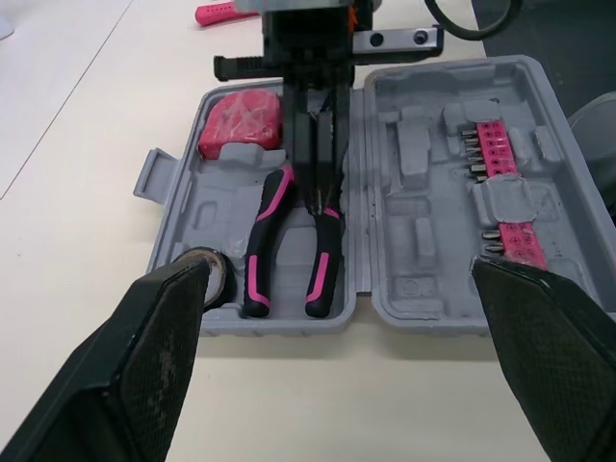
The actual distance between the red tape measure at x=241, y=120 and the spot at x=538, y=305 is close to 24.1 cm.
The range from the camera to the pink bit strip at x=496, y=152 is 22.2 cm.
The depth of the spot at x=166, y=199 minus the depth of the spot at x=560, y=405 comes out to 17.7 cm.
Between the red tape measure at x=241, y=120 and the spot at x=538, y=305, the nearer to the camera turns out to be the spot at x=538, y=305.
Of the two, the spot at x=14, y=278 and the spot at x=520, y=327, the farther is the spot at x=14, y=278.
